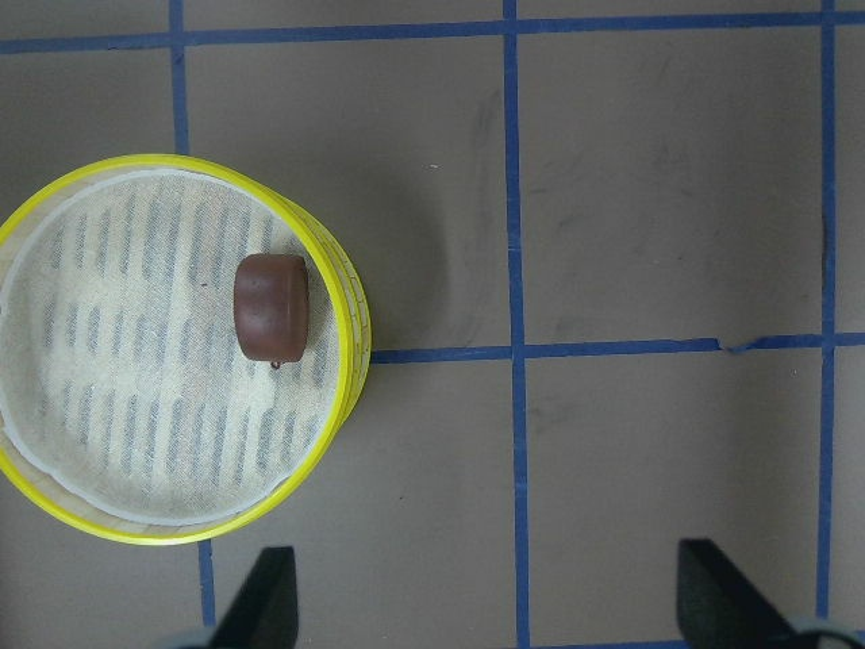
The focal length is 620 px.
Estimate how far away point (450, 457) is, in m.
0.477
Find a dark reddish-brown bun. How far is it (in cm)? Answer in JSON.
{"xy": [273, 306], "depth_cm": 34.6}
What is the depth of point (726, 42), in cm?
45.8
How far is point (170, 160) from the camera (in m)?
0.345
